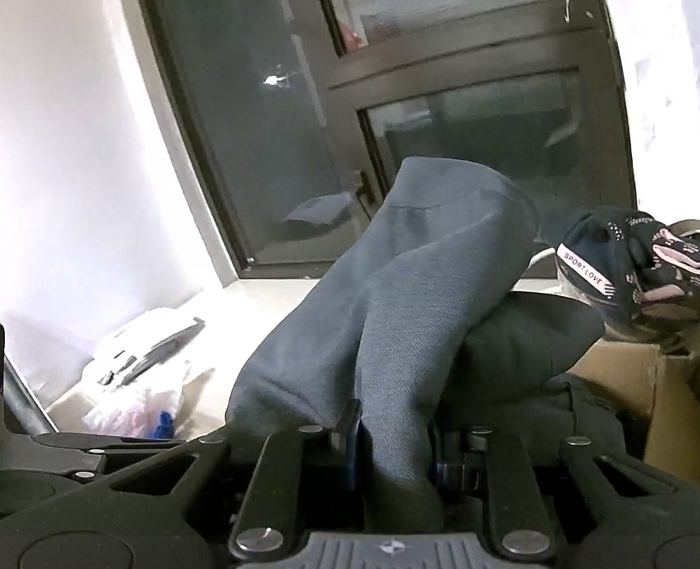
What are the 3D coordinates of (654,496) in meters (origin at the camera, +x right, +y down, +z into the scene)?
(0.051, 0.036, 0.057)

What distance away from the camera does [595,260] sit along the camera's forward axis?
14.79 inches

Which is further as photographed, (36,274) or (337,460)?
(36,274)

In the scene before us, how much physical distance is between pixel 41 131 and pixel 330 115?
1116 mm

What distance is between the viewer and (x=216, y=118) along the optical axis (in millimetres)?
1607

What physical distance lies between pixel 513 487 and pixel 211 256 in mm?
1926

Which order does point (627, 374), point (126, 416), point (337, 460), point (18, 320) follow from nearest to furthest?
1. point (337, 460)
2. point (627, 374)
3. point (126, 416)
4. point (18, 320)

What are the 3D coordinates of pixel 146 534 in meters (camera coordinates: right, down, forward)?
(-0.031, 0.037, 0.055)

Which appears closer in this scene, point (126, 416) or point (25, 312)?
point (126, 416)

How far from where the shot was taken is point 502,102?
886 millimetres

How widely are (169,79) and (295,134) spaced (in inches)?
27.54

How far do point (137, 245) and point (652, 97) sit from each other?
176.0cm

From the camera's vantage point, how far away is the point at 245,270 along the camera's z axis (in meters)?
1.898

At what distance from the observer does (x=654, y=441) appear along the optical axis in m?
0.280

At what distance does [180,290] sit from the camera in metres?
1.842

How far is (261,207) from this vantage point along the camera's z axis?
169.9 centimetres

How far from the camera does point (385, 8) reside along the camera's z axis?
943 millimetres

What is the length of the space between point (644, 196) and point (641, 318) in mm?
491

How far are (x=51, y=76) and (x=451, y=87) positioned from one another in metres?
1.472

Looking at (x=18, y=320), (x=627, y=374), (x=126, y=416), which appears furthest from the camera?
(x=18, y=320)

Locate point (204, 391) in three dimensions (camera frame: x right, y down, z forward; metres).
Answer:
(-0.389, 0.277, 1.127)

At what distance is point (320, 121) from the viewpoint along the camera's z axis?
129.5cm

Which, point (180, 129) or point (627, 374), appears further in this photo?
point (180, 129)
